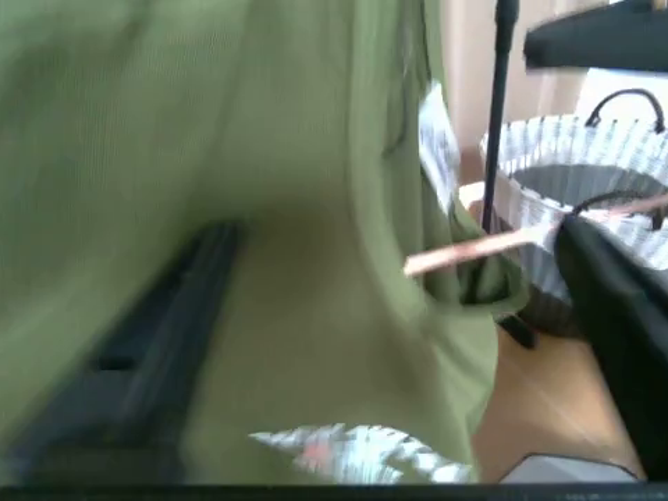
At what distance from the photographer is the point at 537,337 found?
117.5 centimetres

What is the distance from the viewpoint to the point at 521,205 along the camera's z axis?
0.79 m

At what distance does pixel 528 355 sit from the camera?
3.801 feet

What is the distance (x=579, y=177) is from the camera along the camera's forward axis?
99.8cm

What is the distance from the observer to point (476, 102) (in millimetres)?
1086

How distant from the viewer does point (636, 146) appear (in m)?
0.92

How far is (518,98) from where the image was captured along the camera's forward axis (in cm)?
117.1
